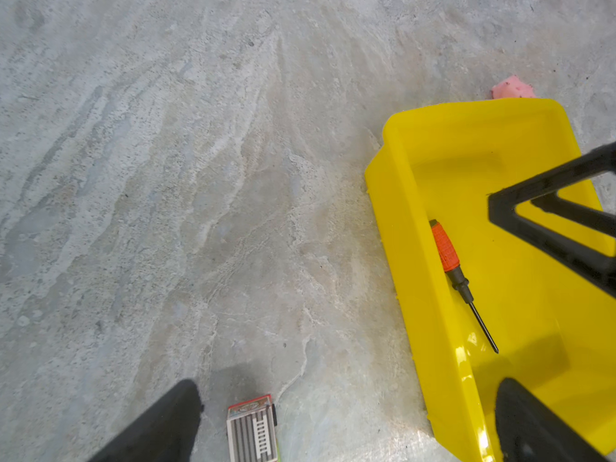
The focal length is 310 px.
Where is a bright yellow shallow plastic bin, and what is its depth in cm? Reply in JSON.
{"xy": [576, 346], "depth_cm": 28.8}
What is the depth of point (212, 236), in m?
0.23
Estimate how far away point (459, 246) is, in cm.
29.1
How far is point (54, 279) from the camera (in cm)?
19.8
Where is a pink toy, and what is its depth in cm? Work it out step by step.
Position in the image: (512, 87)
Edge pixels: (493, 87), (530, 86)
Apparent span = √((530 - 493)² + (87 - 86)²) = 37 px
Actual span ≈ 3.9 cm
Distance from the camera = focal length · actual span / apparent span = 310 · 3.9 / 37 = 32.7 cm
